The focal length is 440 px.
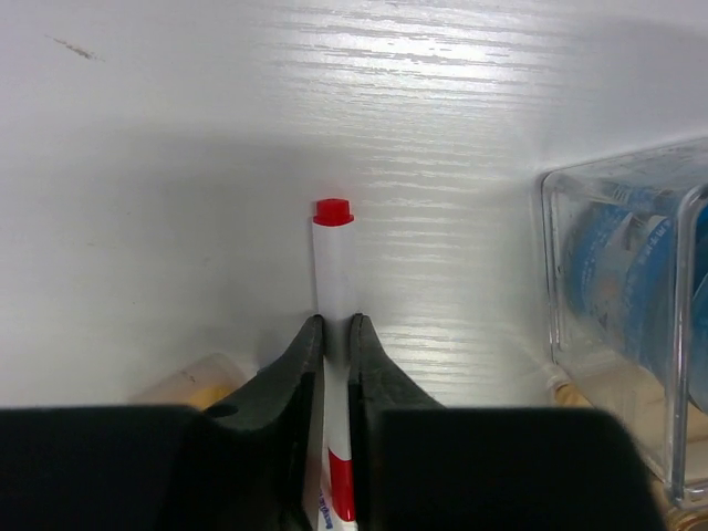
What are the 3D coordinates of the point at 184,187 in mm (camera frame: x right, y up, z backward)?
(-54, 25, -136)

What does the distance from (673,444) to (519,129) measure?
0.098 metres

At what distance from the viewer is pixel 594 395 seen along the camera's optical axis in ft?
0.501

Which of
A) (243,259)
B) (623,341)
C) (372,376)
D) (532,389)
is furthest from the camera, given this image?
(532,389)

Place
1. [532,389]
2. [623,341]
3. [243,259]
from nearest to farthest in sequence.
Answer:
[623,341]
[243,259]
[532,389]

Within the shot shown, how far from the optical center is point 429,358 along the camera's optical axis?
163 millimetres

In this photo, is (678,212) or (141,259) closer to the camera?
(678,212)

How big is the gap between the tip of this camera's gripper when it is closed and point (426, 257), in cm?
3.7

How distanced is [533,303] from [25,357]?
179 mm

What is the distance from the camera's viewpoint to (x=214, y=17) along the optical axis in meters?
0.123

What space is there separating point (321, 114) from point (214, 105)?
32mm

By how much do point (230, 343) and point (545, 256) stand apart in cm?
11.5

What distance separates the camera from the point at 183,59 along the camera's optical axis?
125mm

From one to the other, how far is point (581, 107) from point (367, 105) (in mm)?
70

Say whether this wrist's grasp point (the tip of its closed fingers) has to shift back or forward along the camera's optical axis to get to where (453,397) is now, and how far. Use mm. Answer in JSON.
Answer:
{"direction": "forward", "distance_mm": 19}

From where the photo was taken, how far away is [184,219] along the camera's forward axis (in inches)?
5.45

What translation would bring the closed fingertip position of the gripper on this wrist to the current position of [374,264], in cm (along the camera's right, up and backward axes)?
(1.1, 2.0, 0.0)

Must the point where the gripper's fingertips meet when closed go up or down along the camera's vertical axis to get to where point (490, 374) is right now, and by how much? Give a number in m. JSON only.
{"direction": "down", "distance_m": 0.021}

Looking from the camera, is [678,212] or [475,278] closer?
[678,212]

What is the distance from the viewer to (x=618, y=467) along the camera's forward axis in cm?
3.1

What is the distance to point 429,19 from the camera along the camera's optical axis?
0.129 metres

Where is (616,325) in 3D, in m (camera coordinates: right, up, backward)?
(0.076, -0.017, -0.126)

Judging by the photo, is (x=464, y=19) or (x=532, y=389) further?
(x=532, y=389)

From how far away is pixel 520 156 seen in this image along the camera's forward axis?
0.144 metres

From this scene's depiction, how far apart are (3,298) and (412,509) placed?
16.1cm

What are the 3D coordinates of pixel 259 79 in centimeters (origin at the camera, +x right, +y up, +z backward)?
(-2.9, 5.6, -12.9)

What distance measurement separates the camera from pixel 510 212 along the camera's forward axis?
0.489 feet
